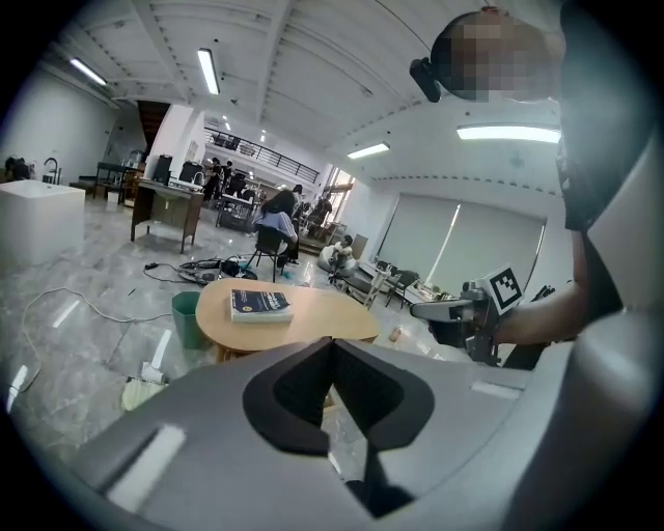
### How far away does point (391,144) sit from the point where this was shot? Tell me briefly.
From the lens, point (391,144) is about 256.6 cm away.

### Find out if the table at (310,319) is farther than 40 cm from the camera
yes

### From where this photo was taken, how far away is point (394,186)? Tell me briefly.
The range from the camera to point (394,186) is 407.0 cm.

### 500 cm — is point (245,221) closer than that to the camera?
yes

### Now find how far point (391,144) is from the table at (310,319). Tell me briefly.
A straight line from the table at (310,319) to point (391,144) would be 345.8 cm long.

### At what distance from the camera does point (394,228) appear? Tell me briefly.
Point (394,228) sits 412.2 cm from the camera.

